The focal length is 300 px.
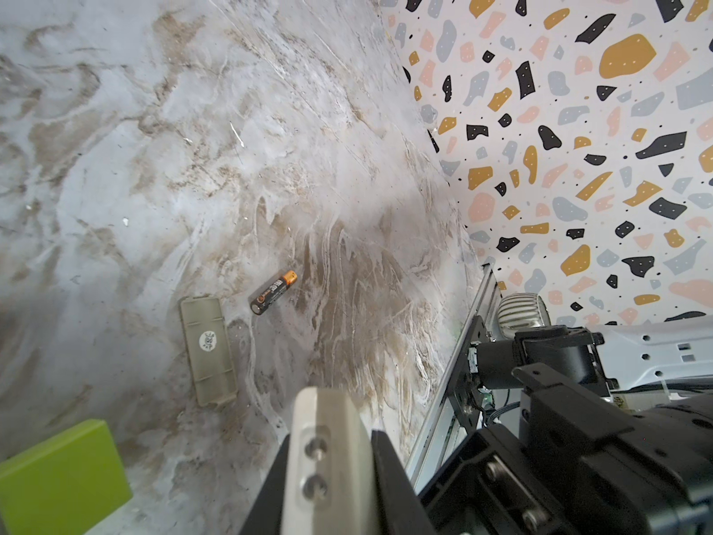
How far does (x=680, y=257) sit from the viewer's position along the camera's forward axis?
1.924ft

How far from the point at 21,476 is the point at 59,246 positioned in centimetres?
8.9

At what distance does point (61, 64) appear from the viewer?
14.8cm

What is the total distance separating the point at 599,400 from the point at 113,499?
18.0 cm

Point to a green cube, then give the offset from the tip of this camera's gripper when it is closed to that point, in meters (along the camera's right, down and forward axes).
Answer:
(59,477), offset (-0.090, 0.010, -0.003)

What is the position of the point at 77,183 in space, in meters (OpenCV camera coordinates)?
(-0.138, -0.039, 0.139)

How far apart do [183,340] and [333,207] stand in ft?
0.607

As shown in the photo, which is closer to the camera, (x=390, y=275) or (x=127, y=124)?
(x=127, y=124)

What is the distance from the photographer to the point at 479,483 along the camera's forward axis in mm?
129

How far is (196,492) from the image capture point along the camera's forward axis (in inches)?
5.59

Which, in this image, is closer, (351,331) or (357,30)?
(351,331)

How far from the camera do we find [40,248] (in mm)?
122

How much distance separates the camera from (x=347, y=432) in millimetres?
71

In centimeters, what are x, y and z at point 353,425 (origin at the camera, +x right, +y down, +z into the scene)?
(-0.1, 3.7, 7.3)

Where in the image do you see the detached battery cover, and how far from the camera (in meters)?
(209, 350), 0.165 meters

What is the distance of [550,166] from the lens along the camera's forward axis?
623mm

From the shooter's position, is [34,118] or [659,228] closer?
[34,118]

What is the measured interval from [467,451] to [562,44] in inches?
26.70

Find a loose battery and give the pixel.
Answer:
[274,292]

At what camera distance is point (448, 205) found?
599 mm
